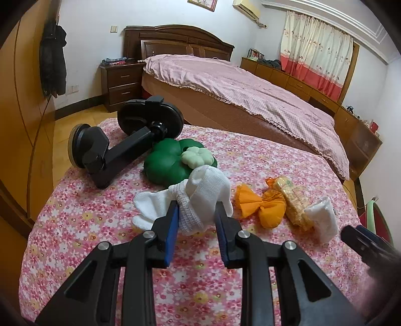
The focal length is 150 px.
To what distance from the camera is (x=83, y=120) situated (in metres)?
1.228

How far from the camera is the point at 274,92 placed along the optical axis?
1.307 metres

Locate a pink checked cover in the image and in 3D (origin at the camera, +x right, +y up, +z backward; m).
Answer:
[250, 92], at (0.353, 0.495, -0.920)

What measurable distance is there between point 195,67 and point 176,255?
5.320 feet

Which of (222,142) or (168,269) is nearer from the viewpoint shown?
(168,269)

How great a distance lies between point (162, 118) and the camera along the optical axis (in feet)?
0.689

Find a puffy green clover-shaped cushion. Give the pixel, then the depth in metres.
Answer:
[168, 163], 0.177 metres

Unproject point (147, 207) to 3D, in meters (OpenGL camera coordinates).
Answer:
(-0.042, -0.034, -0.119)

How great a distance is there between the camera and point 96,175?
14.2 cm

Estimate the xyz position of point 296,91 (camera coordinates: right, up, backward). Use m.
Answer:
(1.882, 1.435, -2.276)

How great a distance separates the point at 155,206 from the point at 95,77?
75.28 inches

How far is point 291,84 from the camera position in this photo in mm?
2288

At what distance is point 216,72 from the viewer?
1.421m

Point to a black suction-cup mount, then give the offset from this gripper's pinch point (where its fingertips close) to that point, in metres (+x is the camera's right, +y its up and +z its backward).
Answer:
(118,147), offset (-0.093, 0.055, -0.030)

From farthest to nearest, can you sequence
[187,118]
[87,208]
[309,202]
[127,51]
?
[127,51], [187,118], [309,202], [87,208]

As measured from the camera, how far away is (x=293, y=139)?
67.3 cm

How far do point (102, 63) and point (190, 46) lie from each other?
1265 mm

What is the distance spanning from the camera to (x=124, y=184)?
6.73 inches

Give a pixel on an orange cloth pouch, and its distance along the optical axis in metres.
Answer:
(260,208), 0.160 metres

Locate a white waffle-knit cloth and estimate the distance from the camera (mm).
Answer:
[200,198], 104 mm

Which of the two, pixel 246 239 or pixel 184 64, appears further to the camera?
pixel 184 64

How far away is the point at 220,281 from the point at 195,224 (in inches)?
2.64
